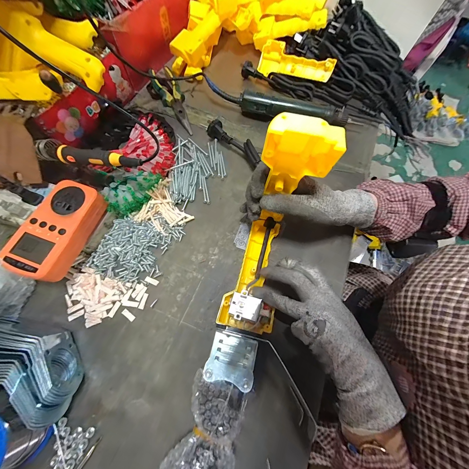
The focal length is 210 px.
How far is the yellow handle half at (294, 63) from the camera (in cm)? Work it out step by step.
Edges: (260, 54), (331, 75)
Physical size parallel to the image plane ≈ 16.7 cm
Apparent size = √((331 - 260)² + (75 - 54)²) = 74 px
Distance from the camera = focal length · physical size / apparent size = 210 · 16.7 / 74 = 47.4 cm
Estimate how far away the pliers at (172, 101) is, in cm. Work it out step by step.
Edges: (152, 69), (189, 134)
Physical size parallel to the image plane ≈ 15.7 cm
Apparent size = √((189 - 152)² + (134 - 69)²) = 75 px
Distance from the camera = focal length · physical size / apparent size = 210 · 15.7 / 75 = 44.0 cm
